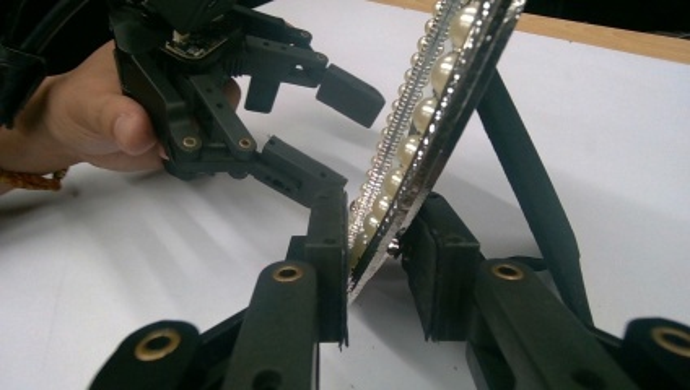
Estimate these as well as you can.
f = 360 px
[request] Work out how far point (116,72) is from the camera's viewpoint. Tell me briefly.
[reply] From the viewpoint of this photo, point (116,72) is 18.0 centimetres away.
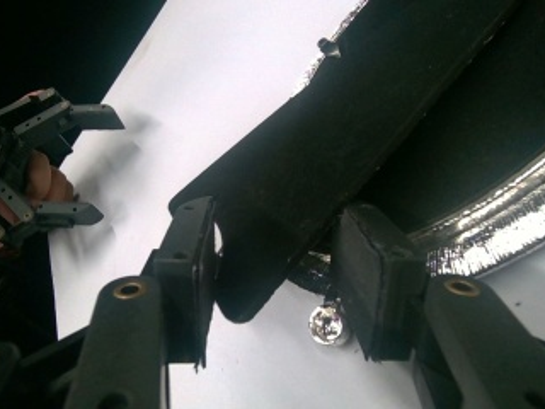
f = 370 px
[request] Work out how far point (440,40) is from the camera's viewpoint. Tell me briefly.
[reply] From the viewpoint of this photo, point (440,40) is 10.8 centimetres away.
